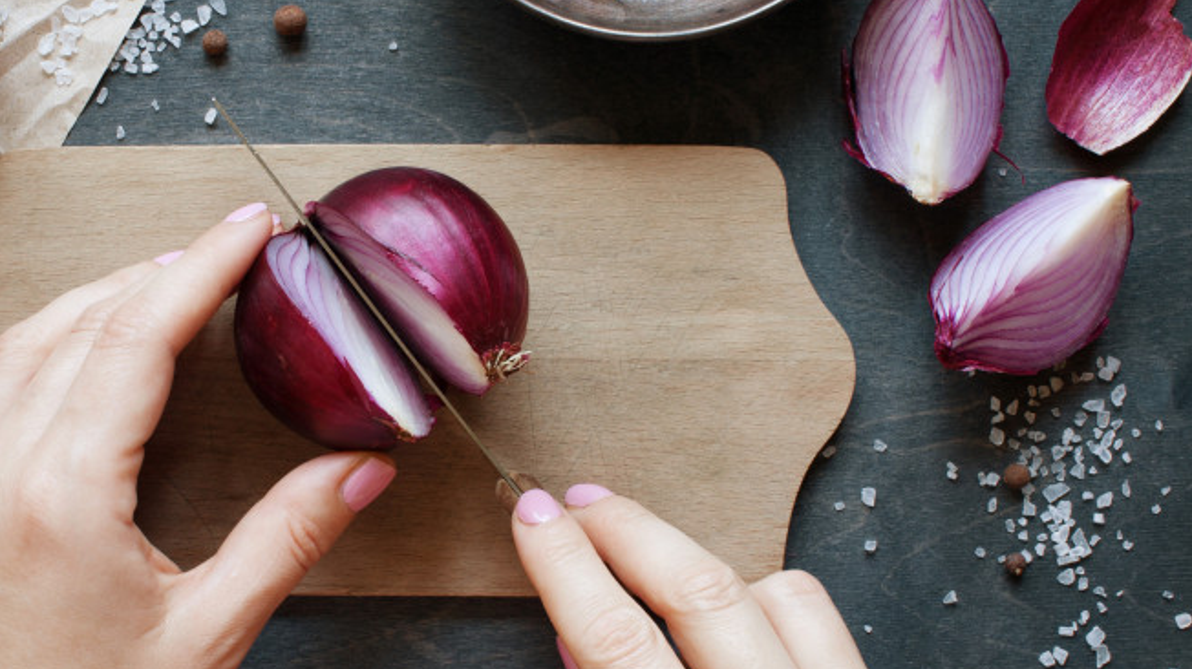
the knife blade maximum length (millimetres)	121
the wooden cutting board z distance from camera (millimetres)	366
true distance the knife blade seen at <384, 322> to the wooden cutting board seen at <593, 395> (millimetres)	70
